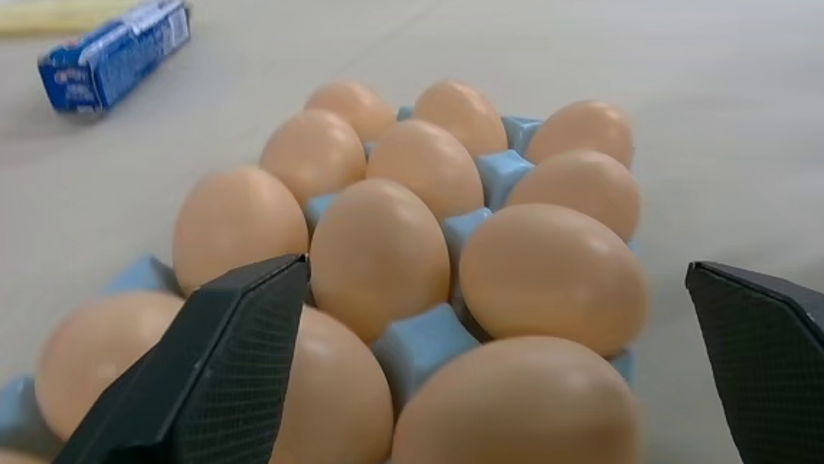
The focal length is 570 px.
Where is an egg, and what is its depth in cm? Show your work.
Pixel: (542, 268)
Edges: (460, 259), (645, 293)
Span in pixels = sqrt((645 - 460)**2 + (293 - 259)**2) = 188 px
Physical span ~ 4.9 cm
Distance from the camera = focal length * physical span / span in pixels = 570 * 4.9 / 188 = 14.9 cm
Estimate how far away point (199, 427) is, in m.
0.061
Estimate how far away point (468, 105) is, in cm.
23.8
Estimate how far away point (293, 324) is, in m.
0.095
